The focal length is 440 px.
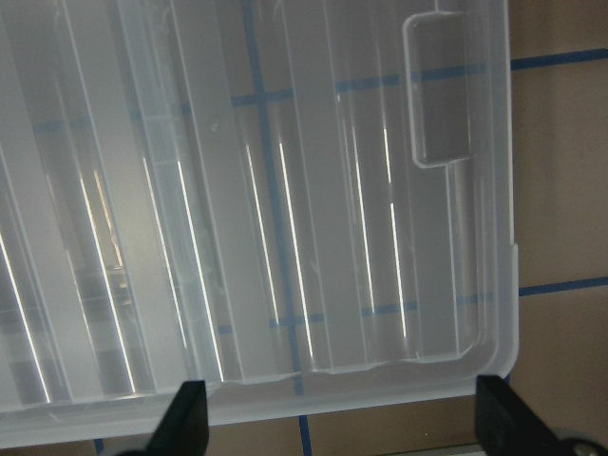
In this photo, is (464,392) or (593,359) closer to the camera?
(464,392)

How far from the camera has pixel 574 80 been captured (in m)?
0.434

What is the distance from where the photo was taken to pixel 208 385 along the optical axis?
40.4cm

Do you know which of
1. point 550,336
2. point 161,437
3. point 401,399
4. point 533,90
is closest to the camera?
point 161,437

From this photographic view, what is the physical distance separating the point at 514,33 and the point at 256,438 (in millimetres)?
527

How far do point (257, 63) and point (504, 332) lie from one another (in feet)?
1.052

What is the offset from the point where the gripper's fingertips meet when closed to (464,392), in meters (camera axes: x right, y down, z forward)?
(0.099, 0.060, 0.153)

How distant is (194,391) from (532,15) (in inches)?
17.86

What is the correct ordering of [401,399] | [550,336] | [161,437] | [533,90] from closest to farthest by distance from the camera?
1. [161,437]
2. [401,399]
3. [533,90]
4. [550,336]

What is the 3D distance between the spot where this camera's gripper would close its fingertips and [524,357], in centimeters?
43.4

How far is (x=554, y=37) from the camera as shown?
1.390 feet

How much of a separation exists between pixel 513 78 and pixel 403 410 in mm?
390

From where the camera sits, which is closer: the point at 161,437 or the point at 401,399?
the point at 161,437

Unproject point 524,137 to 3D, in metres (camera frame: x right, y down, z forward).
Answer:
(0.219, -0.089, 0.447)

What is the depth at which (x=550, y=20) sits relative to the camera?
16.53 inches

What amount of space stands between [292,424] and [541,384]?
0.301m

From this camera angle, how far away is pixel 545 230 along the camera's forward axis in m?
0.471

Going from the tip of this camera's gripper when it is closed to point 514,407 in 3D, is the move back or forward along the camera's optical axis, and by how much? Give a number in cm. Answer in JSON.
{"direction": "back", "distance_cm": 3.7}

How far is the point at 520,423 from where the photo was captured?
4.56 inches

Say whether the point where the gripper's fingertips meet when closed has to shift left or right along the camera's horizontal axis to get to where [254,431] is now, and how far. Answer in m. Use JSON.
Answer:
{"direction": "left", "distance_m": 0.078}

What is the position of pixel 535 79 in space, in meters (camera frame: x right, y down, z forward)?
(0.223, -0.144, 0.433)

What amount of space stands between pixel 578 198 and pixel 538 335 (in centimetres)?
16.2

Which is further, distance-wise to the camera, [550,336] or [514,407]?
[550,336]

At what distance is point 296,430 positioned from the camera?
1.739ft

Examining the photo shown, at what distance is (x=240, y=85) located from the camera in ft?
1.406

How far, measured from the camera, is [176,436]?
0.370 ft

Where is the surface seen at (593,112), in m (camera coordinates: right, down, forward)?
(0.286, -0.114, 0.441)
